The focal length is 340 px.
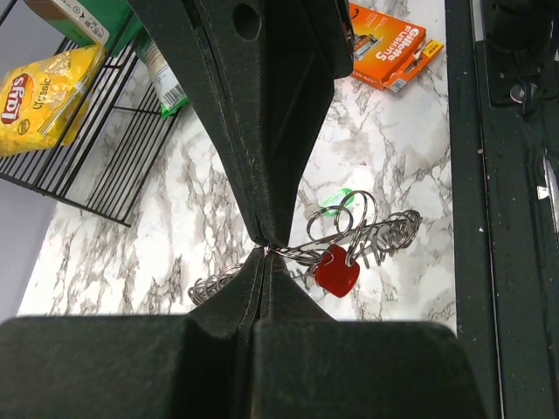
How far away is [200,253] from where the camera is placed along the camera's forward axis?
1.675 ft

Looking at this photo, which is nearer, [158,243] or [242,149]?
[242,149]

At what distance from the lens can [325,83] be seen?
152mm

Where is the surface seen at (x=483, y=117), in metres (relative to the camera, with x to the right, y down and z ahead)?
(0.256, -0.122, 0.430)

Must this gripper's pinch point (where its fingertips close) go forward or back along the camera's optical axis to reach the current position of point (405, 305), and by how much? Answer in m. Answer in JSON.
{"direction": "forward", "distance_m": 0.239}

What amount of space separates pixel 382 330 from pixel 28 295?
2.490 ft

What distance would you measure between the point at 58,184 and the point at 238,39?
0.48 metres

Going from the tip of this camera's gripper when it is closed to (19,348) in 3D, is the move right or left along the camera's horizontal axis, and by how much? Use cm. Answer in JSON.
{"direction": "left", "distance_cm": 1.9}

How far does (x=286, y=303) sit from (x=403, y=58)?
1.599 feet

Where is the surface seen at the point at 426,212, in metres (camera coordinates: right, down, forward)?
(0.176, -0.001, 0.415)

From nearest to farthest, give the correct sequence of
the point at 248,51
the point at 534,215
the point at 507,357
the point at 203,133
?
the point at 248,51 → the point at 507,357 → the point at 534,215 → the point at 203,133

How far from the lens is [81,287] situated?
57.2 centimetres

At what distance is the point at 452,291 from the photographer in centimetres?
37.6

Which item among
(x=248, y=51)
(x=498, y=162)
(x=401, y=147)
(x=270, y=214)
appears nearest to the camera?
(x=248, y=51)

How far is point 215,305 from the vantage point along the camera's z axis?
0.09 m

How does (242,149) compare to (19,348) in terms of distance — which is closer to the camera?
(19,348)

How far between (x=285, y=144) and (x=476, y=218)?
1.136 ft

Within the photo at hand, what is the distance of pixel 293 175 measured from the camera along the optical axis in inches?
5.55

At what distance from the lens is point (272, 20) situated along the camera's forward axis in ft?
0.40

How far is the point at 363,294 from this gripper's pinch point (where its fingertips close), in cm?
29.0

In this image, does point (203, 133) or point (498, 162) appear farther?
point (203, 133)

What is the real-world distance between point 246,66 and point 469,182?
0.39 m

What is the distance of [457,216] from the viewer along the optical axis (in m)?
0.41

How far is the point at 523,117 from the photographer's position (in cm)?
41.0

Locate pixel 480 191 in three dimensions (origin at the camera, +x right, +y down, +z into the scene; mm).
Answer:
(238, -26, 406)

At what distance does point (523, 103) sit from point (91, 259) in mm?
680

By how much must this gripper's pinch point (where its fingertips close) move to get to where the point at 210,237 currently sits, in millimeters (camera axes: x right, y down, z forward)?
(-101, 18, 365)
